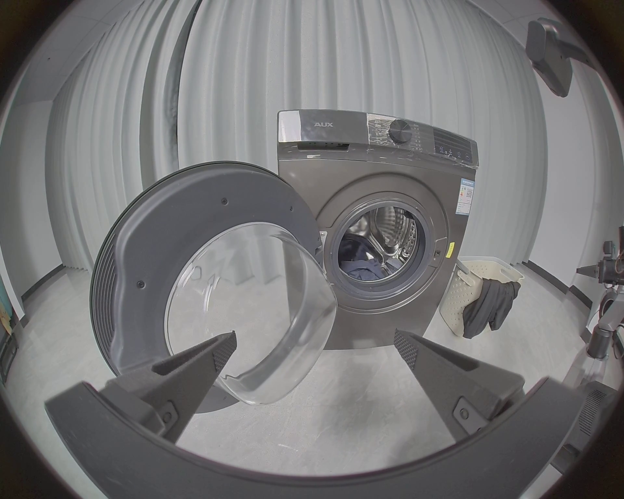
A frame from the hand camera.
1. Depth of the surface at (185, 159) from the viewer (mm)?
765
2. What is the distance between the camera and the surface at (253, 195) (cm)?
21.8
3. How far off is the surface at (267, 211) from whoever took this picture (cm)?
25.0
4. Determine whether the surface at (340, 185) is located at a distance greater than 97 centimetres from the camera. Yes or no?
No.
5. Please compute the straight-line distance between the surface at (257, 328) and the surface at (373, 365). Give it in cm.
56.5
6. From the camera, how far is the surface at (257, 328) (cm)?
29.7
